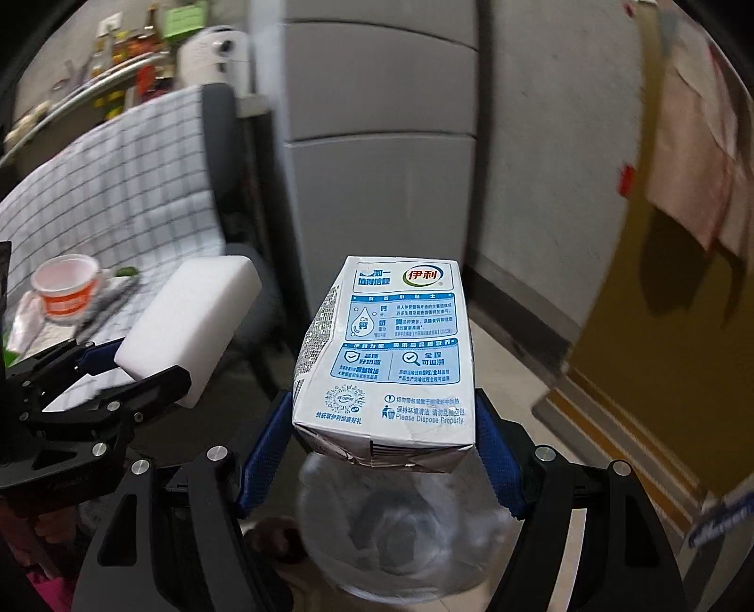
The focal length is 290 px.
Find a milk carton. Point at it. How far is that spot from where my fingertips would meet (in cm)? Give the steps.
Where the fingertips would meet: pixel (383, 398), depth ≈ 12.9 cm
Milk carton: pixel (383, 379), depth ≈ 10.6 cm
Ahead = object depth - fingertip depth = 10.6 - 12.9 = -2.3 cm
Right of the fingertips ≈ 0.0 cm
Down from the fingertips ≈ -1.4 cm
Straight-line distance = sqrt(ahead^2 + right^2 + down^2) = sqrt((-2.3)^2 + 0.0^2 + (-1.4)^2) = 2.7 cm
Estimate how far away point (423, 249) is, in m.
0.818
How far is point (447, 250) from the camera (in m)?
0.878
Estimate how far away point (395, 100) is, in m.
0.514
